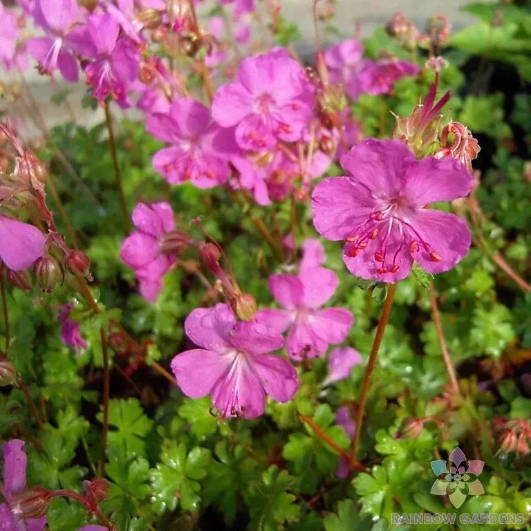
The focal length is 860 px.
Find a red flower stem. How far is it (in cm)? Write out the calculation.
Pixel: (373, 364)
Edge pixels: (352, 455), (392, 284)
Size in the image = √((392 - 352)² + (455 - 284)²) = 176 px
Physical size ≈ 3.3 cm
Distance from the camera = focal length × physical size / size in the image = 860 × 3.3 / 176 = 16.1 cm
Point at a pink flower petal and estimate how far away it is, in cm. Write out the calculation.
Pixel: (379, 166)
Edge pixels: (341, 160), (405, 169)
Size in the image = √((405 - 341)² + (169 - 160)²) = 65 px
Physical size ≈ 1.1 cm
Distance from the camera = focal length × physical size / size in the image = 860 × 1.1 / 65 = 14.6 cm
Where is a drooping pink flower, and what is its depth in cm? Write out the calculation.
Pixel: (393, 211)
Edge pixels: (313, 192), (468, 228)
Size in the image = √((468 - 313)² + (228 - 192)²) = 159 px
Physical size ≈ 2.7 cm
Distance from the camera = focal length × physical size / size in the image = 860 × 2.7 / 159 = 14.6 cm
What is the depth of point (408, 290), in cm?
23.4
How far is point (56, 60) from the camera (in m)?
0.197
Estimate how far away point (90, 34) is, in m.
0.182
